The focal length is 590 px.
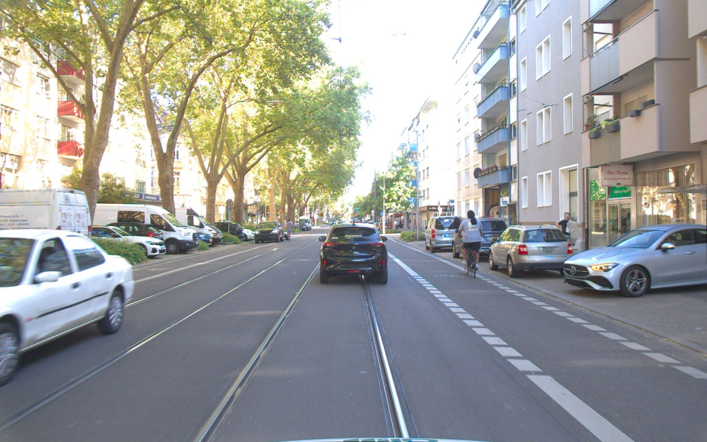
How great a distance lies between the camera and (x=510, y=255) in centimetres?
1778

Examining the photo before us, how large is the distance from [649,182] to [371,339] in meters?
18.2

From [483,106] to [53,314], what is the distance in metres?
42.5

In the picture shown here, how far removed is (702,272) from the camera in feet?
42.2

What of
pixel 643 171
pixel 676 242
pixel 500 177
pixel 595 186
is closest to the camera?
pixel 676 242

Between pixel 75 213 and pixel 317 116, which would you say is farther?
pixel 317 116

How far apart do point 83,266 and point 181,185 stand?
7300cm

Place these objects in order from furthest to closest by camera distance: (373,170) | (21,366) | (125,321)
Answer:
1. (373,170)
2. (125,321)
3. (21,366)

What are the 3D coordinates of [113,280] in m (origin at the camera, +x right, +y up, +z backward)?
(-3.34, -0.82, -8.08)

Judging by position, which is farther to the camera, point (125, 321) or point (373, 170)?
point (373, 170)

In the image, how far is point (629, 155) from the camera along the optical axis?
20.3 meters

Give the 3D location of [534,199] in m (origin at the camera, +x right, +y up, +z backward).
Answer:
(10.22, 1.02, -34.68)

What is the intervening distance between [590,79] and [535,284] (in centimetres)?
1155

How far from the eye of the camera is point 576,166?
2872cm

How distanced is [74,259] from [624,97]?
2233 cm

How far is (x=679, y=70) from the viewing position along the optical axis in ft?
61.1

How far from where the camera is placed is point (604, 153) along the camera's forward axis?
2223 centimetres

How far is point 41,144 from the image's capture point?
134 feet

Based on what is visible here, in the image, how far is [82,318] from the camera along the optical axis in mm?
7090

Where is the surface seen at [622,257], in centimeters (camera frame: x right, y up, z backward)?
(560, -82, -1262)

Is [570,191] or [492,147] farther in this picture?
[492,147]

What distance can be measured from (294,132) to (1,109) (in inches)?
768

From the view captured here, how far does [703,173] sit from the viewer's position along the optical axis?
61.0 ft
